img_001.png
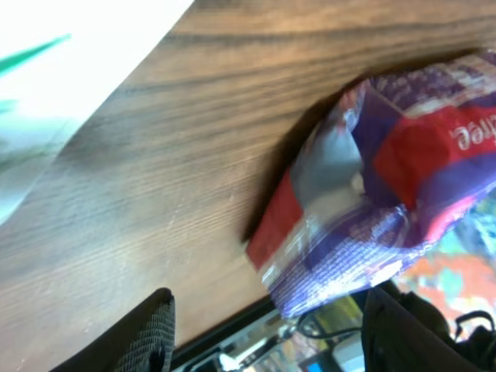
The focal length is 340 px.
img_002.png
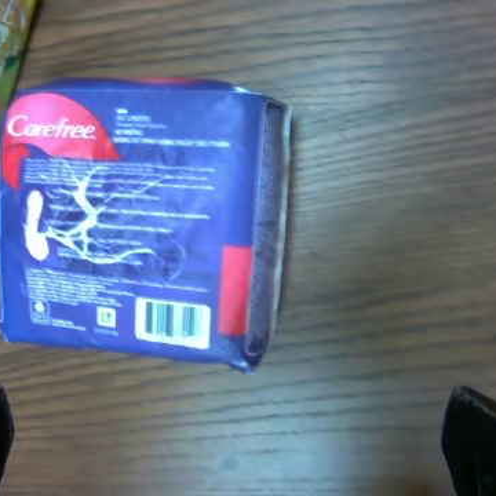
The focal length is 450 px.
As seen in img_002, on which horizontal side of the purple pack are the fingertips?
right
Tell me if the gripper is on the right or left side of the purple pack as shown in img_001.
left
